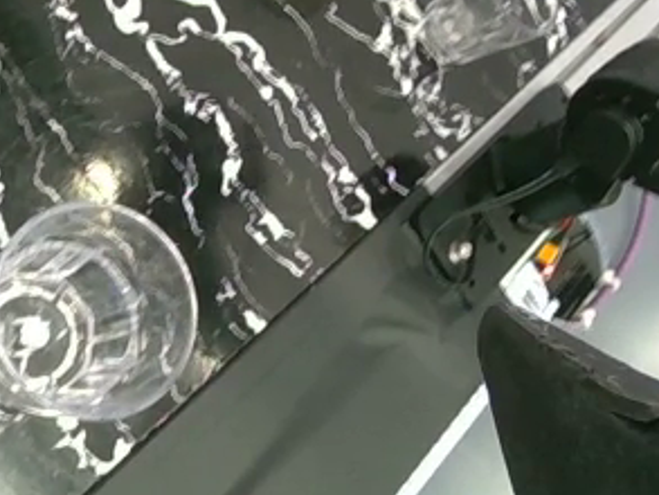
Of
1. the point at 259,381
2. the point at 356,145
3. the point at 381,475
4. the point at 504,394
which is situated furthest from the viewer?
the point at 356,145

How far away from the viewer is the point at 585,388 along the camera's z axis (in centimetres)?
11.0

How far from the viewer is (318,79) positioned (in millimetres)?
537

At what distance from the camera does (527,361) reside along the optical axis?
13.1 cm

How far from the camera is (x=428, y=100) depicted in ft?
1.937

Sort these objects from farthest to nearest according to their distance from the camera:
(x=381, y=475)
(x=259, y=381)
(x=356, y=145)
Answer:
(x=356, y=145), (x=381, y=475), (x=259, y=381)

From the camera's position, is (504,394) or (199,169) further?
(199,169)

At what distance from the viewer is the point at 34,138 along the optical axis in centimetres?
41.8

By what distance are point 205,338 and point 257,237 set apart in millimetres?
67

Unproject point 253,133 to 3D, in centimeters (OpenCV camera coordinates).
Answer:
(-4.4, -6.5, 49.8)

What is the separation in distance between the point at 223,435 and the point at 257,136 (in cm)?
16.8

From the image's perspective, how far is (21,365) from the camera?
0.390m

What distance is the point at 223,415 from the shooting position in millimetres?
447

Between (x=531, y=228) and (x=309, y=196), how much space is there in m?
0.166

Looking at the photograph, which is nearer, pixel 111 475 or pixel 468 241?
pixel 111 475

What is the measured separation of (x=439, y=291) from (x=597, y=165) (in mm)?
119

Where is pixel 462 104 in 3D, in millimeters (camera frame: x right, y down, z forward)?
(90, -99, 610)

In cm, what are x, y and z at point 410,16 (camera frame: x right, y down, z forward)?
(5.4, -15.7, 59.8)

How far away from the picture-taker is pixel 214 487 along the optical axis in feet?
1.427

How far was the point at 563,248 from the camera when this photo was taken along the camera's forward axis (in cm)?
63.7

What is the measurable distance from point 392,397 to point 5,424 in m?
0.222

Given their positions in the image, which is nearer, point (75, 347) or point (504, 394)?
point (504, 394)

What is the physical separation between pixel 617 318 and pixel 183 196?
0.349 meters
